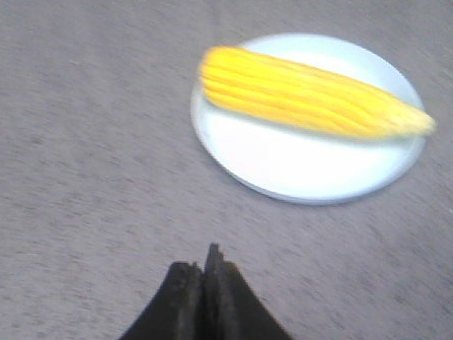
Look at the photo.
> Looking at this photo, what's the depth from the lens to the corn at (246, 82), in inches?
15.5 in.
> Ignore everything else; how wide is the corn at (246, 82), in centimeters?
4.6 cm.
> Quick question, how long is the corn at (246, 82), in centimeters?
18.6 cm.
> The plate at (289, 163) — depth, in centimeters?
39.3 cm.
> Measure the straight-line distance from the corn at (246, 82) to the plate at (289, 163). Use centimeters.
7.3 cm.
